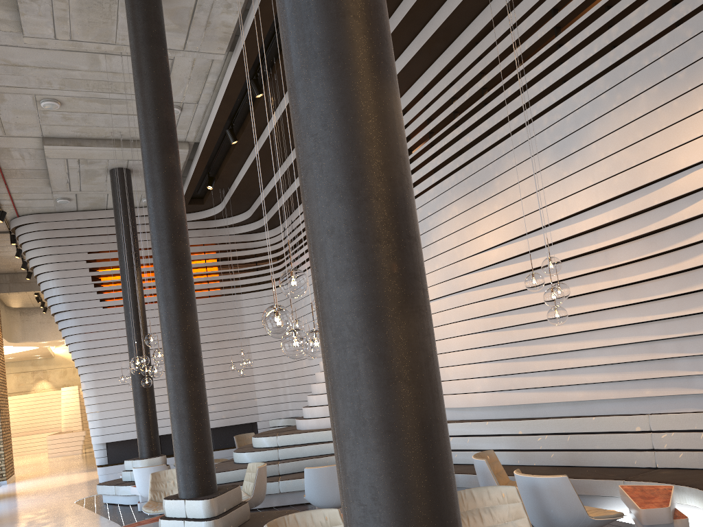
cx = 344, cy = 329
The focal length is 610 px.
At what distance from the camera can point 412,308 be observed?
6.09 ft

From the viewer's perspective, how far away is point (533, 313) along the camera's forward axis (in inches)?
258

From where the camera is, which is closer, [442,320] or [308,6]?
[308,6]

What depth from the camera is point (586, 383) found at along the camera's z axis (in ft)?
20.7

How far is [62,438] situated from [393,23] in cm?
2262

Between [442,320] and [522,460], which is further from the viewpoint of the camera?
[442,320]

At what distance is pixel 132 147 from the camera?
33.9ft

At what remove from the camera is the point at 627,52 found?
494 centimetres

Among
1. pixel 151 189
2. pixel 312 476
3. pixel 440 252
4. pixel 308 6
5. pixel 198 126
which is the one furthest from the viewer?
pixel 198 126

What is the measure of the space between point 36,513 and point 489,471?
869cm

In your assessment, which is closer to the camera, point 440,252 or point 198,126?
point 440,252

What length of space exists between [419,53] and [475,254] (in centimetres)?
254

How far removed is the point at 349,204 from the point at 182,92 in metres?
8.15

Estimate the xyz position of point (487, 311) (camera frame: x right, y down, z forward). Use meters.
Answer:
(1.68, -0.21, 7.09)

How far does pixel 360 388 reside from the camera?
5.97 feet

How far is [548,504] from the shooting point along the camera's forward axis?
14.4 feet

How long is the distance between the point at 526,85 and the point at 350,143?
4.99 meters

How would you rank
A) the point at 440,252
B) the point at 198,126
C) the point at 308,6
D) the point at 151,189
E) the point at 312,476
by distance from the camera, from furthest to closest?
the point at 198,126 → the point at 440,252 → the point at 312,476 → the point at 151,189 → the point at 308,6

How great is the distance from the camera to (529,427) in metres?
6.89

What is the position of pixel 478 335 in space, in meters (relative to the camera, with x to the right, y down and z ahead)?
(1.62, 0.08, 7.29)

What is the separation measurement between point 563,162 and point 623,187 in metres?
0.76

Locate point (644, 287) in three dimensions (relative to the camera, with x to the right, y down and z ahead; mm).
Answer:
(2710, -371, 5458)

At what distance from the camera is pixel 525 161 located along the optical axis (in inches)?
242
